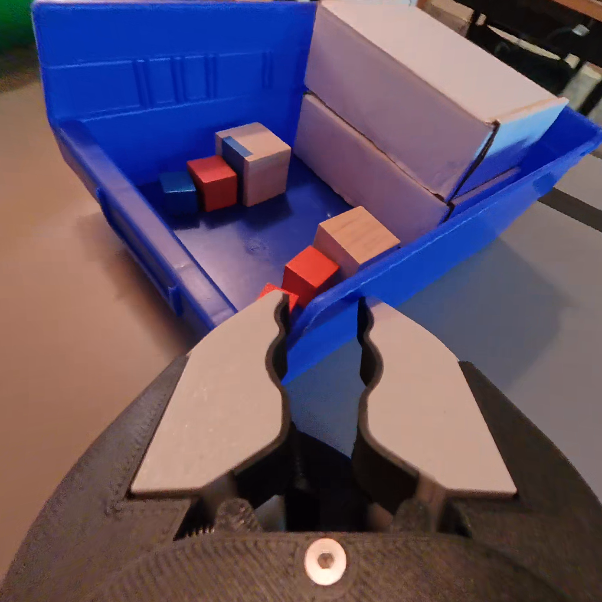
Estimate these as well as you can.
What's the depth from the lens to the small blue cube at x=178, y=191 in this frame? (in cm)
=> 24.2 centimeters.
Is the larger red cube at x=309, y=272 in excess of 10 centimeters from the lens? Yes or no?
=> Yes.
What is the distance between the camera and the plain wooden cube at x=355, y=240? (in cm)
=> 21.5 centimeters.
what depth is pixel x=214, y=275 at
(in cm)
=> 22.9 centimeters.
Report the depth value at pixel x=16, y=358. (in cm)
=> 18.4 centimeters.
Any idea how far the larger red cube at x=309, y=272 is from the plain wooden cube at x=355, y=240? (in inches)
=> 1.4 inches.
